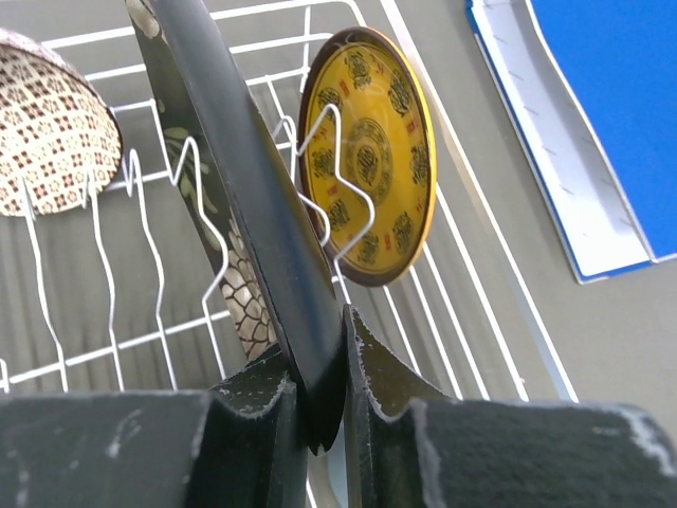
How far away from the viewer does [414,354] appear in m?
0.300

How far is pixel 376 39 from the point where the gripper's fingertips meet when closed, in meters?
0.133

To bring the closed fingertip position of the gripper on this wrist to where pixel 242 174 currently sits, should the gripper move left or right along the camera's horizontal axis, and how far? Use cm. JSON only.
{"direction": "left", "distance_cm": 1.8}

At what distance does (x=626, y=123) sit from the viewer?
0.298 meters

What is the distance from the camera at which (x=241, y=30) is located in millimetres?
361

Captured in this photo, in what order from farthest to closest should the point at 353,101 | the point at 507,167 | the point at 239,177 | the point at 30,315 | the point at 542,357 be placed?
the point at 507,167 → the point at 542,357 → the point at 30,315 → the point at 353,101 → the point at 239,177

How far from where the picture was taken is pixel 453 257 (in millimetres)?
325

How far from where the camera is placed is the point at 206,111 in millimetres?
97

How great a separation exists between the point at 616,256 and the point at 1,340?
1.511 ft

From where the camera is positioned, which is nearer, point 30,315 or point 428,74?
point 30,315

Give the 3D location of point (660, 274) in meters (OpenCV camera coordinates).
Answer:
(0.271, 0.014, 0.344)

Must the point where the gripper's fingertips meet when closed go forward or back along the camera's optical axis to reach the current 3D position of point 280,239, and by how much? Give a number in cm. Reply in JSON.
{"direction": "back", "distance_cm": 5.2}

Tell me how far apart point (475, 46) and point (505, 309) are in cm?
25.1

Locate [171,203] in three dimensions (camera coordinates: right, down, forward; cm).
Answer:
(-12.3, -4.0, 30.6)

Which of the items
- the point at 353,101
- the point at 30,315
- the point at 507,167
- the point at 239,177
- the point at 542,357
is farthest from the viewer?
the point at 507,167

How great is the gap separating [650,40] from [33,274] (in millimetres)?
491

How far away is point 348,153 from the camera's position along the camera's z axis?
0.243 meters

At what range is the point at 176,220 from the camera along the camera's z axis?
0.303 m

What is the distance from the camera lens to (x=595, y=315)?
0.327 m

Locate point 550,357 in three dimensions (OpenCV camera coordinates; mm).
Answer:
(161, 76, 313)

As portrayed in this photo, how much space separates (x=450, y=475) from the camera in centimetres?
3.0

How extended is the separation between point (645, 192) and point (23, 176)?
1.314 ft

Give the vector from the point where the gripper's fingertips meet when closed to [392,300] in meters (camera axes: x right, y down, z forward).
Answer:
(0.044, 0.011, 0.160)

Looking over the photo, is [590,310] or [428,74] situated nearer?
[590,310]

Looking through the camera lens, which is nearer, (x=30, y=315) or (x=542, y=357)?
(x=30, y=315)

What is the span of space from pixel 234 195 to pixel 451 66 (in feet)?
1.154

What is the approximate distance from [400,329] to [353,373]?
220 millimetres
